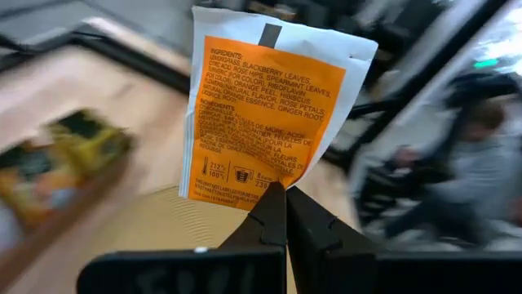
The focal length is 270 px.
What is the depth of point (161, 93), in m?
0.59
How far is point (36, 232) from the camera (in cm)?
26.0
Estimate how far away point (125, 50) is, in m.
0.62
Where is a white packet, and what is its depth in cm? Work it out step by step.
Location: (280, 70)
Edge pixels: (248, 209), (286, 22)
Apparent span = √((286 − 248)² + (209 − 22)²) = 191 px
Physical span ≈ 7.8 cm
Depth = focal length × physical span ÷ apparent span = 270 × 7.8 ÷ 191 = 11.0 cm
